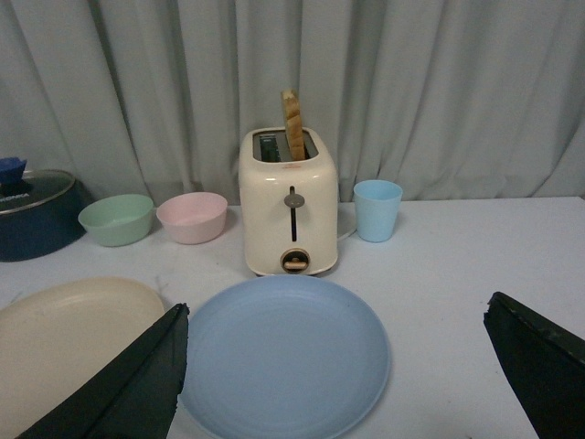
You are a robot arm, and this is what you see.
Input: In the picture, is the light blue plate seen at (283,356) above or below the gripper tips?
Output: Below.
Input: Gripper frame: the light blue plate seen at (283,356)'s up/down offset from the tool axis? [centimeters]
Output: 26.2 cm down.
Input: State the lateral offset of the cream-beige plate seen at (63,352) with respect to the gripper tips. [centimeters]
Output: 27.5 cm left.
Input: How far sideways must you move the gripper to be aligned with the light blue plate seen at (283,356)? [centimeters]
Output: 1.9 cm left.
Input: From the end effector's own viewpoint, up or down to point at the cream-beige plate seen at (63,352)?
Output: Down.
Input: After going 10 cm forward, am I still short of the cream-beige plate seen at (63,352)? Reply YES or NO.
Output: YES.
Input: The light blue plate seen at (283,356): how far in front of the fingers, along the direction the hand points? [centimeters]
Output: 20.2 cm.
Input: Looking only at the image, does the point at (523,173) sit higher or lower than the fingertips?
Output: Higher.
